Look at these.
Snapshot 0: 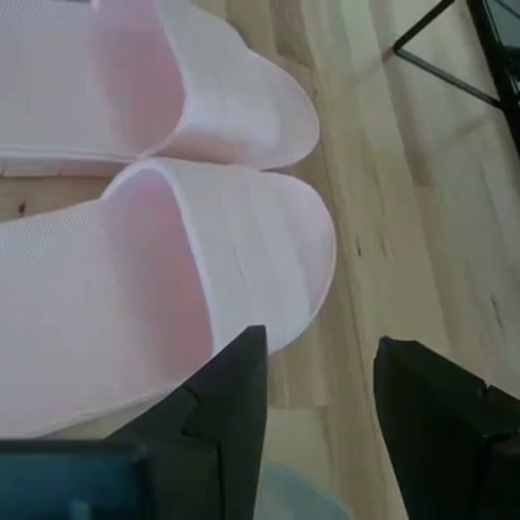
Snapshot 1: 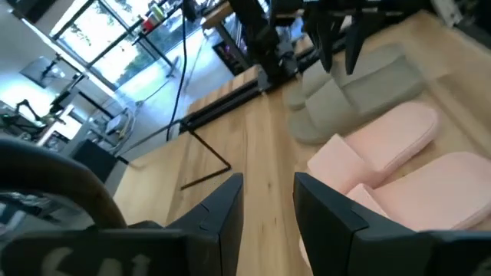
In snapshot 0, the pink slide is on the left.
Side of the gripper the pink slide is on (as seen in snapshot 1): right
